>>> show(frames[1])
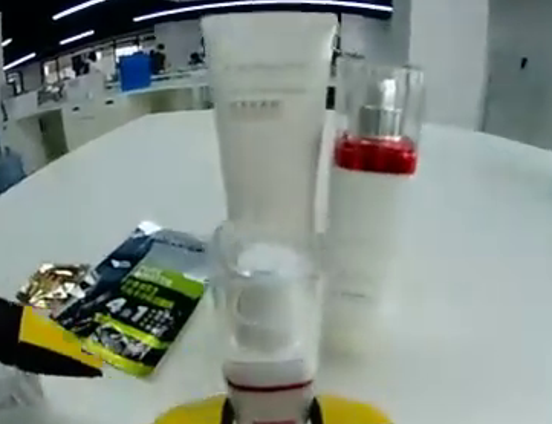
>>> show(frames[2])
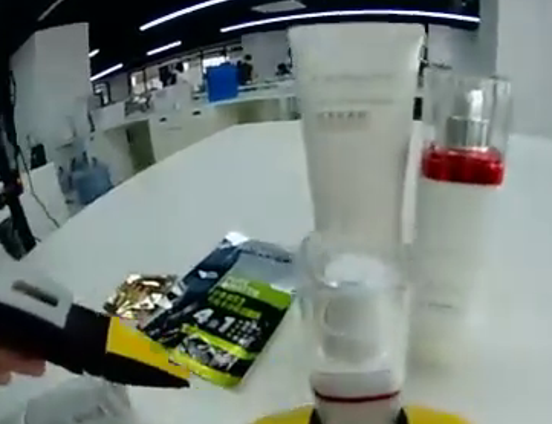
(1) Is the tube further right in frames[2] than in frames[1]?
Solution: Yes.
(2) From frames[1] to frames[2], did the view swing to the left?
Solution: Yes.
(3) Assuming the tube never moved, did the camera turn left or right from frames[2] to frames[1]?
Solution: Right.
